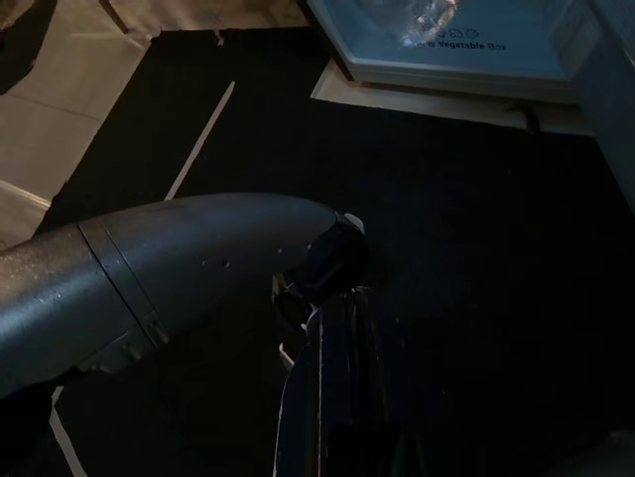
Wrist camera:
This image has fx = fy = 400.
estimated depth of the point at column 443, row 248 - 58.6 cm
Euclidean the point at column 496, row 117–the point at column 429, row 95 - 13.0 cm
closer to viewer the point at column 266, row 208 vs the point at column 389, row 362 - the point at column 389, row 362
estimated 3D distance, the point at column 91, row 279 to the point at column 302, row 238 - 14.8 cm
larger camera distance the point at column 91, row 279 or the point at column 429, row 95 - the point at column 429, row 95
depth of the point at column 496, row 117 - 61.9 cm
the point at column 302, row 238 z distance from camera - 31.4 cm
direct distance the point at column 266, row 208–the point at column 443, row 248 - 36.6 cm
